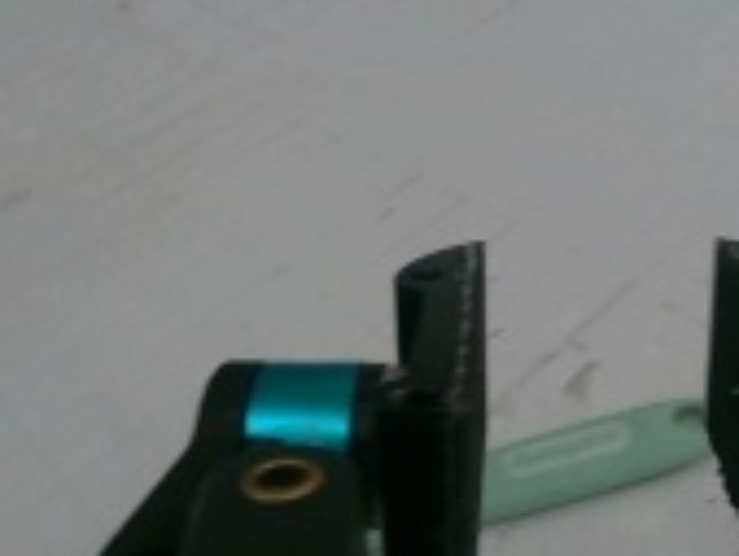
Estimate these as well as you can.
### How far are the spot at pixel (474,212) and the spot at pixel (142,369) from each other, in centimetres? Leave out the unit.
9.1

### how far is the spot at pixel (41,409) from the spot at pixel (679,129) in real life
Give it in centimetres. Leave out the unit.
17.7

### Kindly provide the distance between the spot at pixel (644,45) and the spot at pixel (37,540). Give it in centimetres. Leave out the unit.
22.1

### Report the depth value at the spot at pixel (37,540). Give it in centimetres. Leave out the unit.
19.8

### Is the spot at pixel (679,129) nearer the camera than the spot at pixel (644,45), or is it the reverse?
spot at pixel (679,129)

